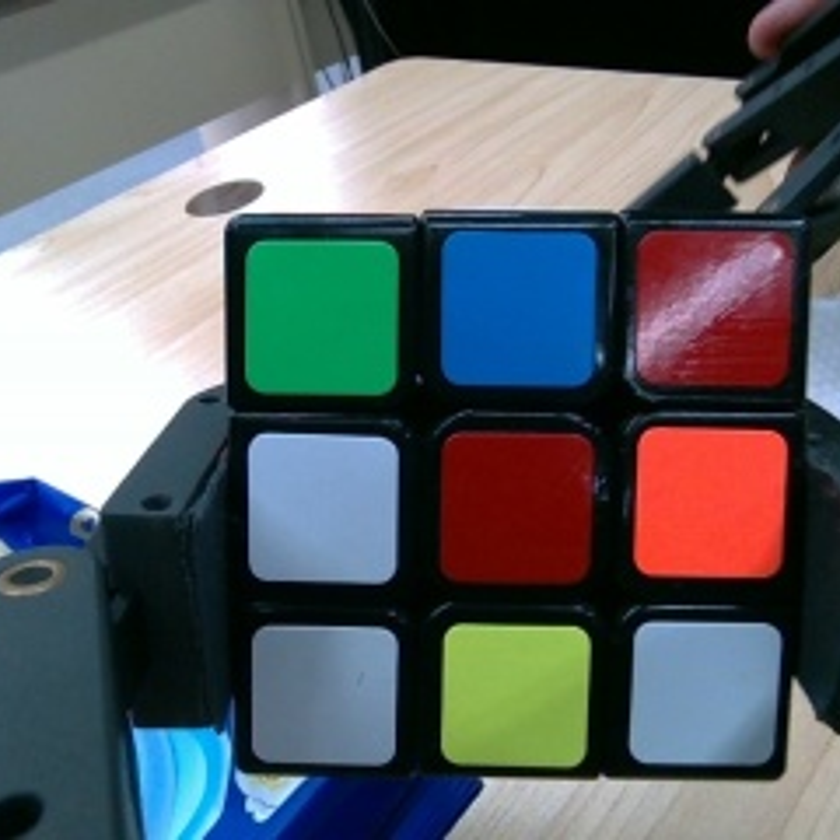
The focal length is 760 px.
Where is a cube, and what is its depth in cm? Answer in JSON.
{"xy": [516, 509], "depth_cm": 8.0}
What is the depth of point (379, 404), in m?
0.081
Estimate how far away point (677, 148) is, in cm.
40.3
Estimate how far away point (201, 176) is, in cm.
49.6
